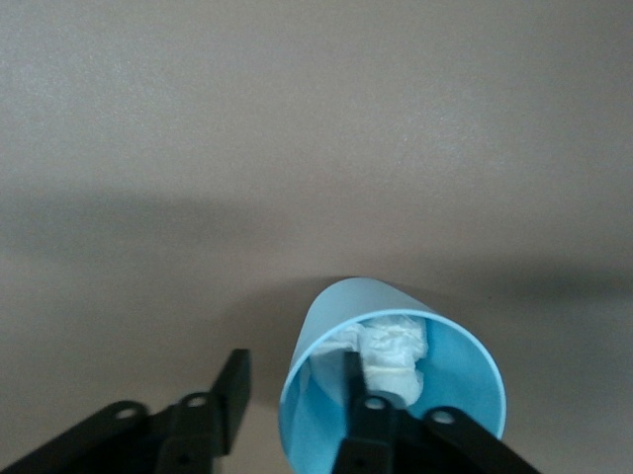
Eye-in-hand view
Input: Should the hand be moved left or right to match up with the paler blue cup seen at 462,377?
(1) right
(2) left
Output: (1) right
